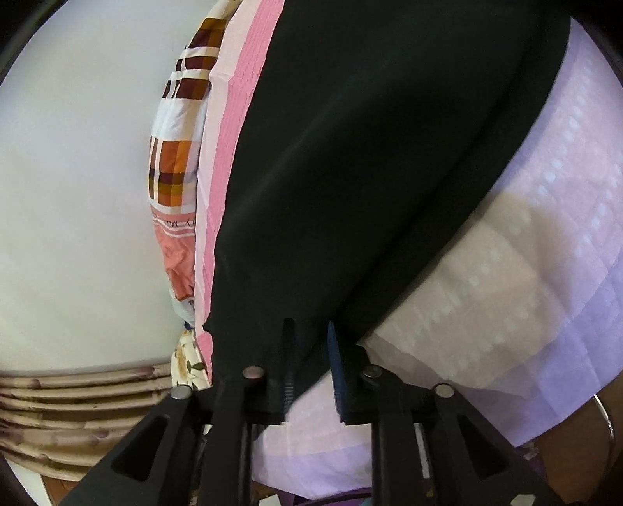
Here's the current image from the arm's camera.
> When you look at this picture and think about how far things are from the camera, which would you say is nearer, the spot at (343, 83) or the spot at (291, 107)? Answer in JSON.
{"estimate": "spot at (343, 83)"}
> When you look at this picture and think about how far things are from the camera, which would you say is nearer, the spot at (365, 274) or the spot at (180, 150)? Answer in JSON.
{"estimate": "spot at (365, 274)"}
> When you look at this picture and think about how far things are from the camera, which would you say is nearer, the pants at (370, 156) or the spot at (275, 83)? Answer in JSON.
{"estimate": "pants at (370, 156)"}
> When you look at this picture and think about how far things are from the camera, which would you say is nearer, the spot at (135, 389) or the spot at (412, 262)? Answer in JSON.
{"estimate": "spot at (412, 262)"}
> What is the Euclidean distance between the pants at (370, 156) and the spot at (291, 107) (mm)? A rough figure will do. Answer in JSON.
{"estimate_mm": 70}
